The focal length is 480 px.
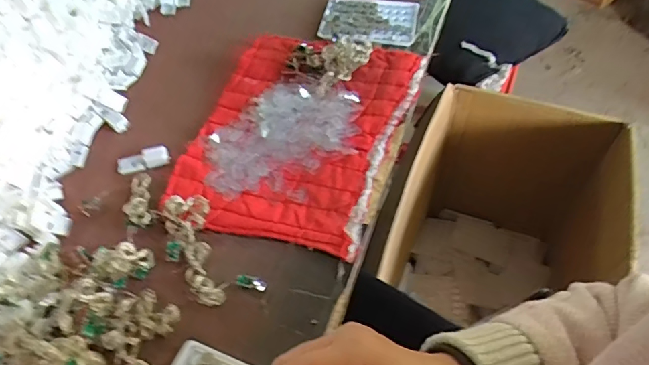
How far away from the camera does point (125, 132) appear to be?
1.920ft

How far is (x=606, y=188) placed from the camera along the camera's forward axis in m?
0.968

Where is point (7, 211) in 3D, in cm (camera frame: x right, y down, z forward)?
(-31.8, 2.9, 47.7)

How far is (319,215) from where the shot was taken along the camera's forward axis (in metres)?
0.487

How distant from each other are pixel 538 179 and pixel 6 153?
960 mm

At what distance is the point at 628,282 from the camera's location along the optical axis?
0.381 metres

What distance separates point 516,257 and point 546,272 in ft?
0.231

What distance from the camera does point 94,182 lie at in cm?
53.4

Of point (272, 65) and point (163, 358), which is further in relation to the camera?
point (272, 65)

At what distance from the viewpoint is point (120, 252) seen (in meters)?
0.452

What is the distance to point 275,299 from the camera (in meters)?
0.440

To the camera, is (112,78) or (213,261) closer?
(213,261)

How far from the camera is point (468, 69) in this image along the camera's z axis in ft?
3.036

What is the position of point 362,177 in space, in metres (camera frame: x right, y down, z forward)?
(0.041, -0.006, 0.514)

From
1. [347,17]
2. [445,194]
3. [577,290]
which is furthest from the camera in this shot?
[445,194]

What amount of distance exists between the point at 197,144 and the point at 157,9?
0.991ft

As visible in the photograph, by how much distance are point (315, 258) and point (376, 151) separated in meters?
0.146

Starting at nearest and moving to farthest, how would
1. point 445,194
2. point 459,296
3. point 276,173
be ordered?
point 276,173 < point 459,296 < point 445,194

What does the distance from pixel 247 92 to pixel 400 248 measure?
2.391ft

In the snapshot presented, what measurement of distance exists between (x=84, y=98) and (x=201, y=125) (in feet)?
0.492

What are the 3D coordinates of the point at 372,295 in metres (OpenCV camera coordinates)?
(0.059, 0.140, 0.601)

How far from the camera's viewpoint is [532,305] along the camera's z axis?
37.7 centimetres

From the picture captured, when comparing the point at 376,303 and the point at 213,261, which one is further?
the point at 376,303
